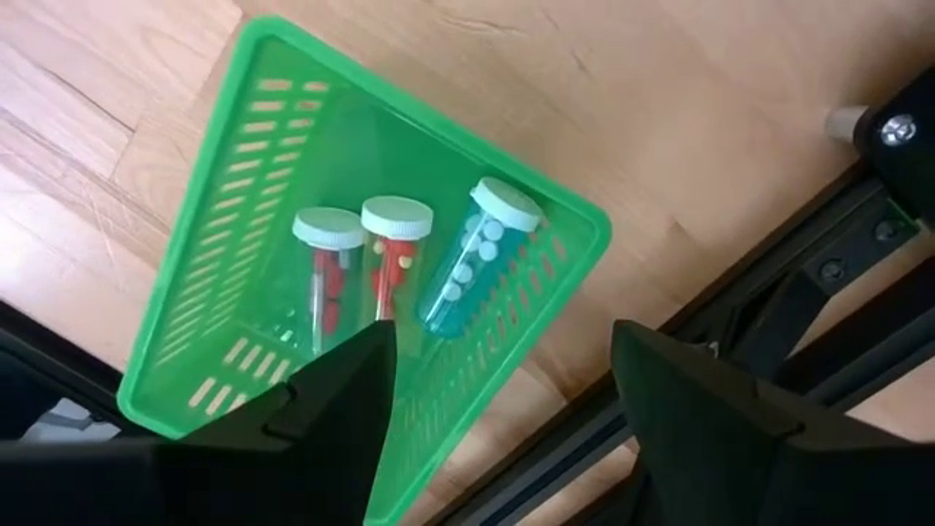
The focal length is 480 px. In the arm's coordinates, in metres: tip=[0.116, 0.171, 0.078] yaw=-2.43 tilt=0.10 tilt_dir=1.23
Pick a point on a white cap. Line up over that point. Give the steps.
White cap: at (501, 199)
Spot straight below the gripper: (512, 226)
Error right in the image ≈ -0.004 m
Error up in the image ≈ 0.014 m
Image right, in the arm's axes = (cos(yaw), sin(yaw)) = (cos(-2.43), sin(-2.43)) = (-0.757, -0.653)
Image up, in the arm's axes = (-sin(yaw), cos(yaw)) = (0.653, -0.757)
Move = error right × image right + error up × image up = -0.004 × (-0.757, -0.653) + 0.014 × (0.653, -0.757) = (0.012, -0.008) m
Goal = tip + move = (0.116, 0.171) + (0.012, -0.008) = (0.128, 0.163) m
Distance to move = √(0.012² + (-0.008)²) = 0.014 m
Lined up already (within 0.02 m)? 0.014 < 0.02, so yes
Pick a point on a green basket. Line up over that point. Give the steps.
Green basket: at (323, 139)
Spot straight below the gripper: (512, 226)
Error right in the image ≈ -0.075 m
Error up in the image ≈ 0.030 m
Image right, in the arm's axes = (cos(yaw), sin(yaw)) = (cos(-2.43), sin(-2.43)) = (-0.757, -0.653)
Image up, in the arm's axes = (-sin(yaw), cos(yaw)) = (0.653, -0.757)
Move = error right × image right + error up × image up = -0.075 × (-0.757, -0.653) + 0.030 × (0.653, -0.757) = (0.076, 0.026) m
Goal = tip + move = (0.116, 0.171) + (0.076, 0.026) = (0.192, 0.197) m
Distance to move = √(0.076² + 0.026²) = 0.080 m
Lined up already (within 0.02 m)? 0.080 ≥ 0.02, so no
